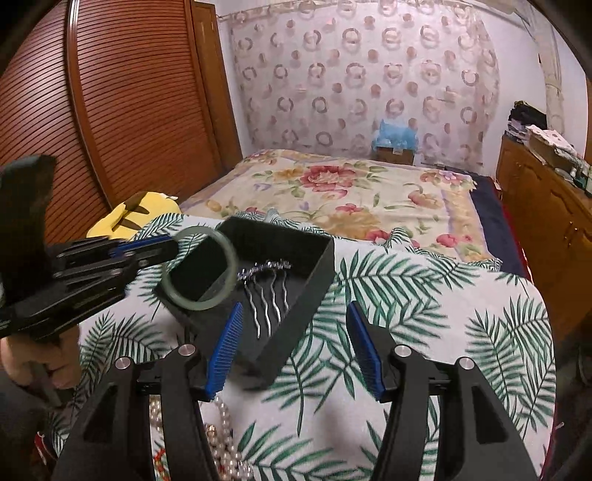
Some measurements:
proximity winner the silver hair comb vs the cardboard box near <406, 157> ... The silver hair comb
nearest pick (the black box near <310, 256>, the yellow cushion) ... The black box
